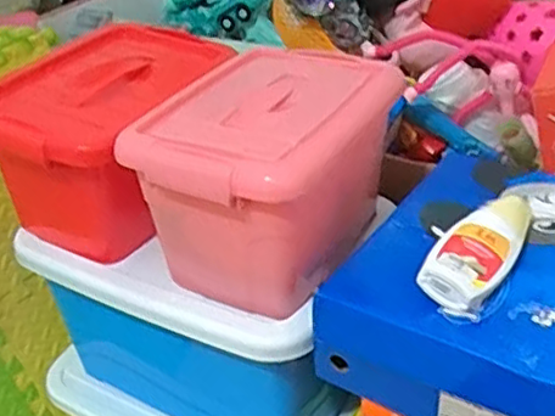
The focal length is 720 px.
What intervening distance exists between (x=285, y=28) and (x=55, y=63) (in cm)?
34.7

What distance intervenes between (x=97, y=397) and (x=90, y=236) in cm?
25.0

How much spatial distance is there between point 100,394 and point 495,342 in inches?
21.14

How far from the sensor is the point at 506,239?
2.026 feet

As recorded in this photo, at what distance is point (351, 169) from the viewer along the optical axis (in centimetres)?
66.6

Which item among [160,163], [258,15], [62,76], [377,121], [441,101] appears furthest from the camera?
[258,15]

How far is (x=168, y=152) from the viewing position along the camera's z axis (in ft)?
1.991

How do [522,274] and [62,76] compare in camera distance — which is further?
[62,76]

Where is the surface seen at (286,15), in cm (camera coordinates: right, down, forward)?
(1.2, -26.5, 99.4)

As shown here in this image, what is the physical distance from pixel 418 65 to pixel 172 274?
45.9 cm

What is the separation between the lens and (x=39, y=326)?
100.4 centimetres

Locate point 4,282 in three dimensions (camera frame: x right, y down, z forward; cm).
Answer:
(-36.8, 10.1, 95.7)

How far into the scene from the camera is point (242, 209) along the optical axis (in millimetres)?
595

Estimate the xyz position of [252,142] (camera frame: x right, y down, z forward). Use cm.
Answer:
(-2.1, -5.5, 61.0)

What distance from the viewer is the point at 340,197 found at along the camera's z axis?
2.202ft

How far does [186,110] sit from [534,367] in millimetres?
371

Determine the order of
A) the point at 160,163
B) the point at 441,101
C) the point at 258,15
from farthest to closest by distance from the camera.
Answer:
the point at 258,15
the point at 441,101
the point at 160,163

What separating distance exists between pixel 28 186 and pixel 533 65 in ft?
1.977

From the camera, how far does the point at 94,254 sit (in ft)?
2.571

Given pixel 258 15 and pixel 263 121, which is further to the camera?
pixel 258 15

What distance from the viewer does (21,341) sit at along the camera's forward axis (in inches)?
38.71

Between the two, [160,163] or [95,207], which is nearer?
[160,163]

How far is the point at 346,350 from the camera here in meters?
0.630
